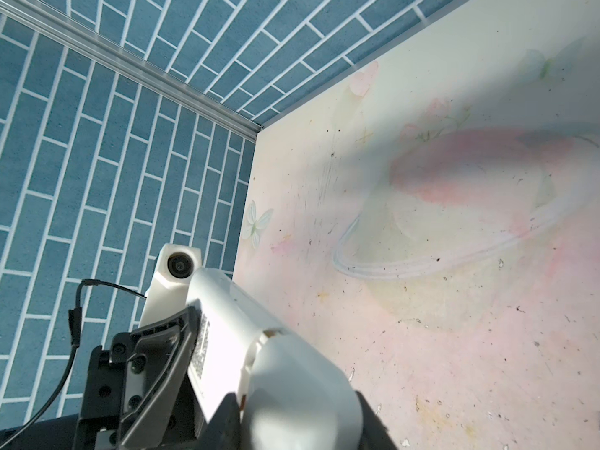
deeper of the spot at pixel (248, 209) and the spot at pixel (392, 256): spot at pixel (248, 209)
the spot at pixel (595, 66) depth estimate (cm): 24.4
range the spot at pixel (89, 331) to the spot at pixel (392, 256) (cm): 53.9
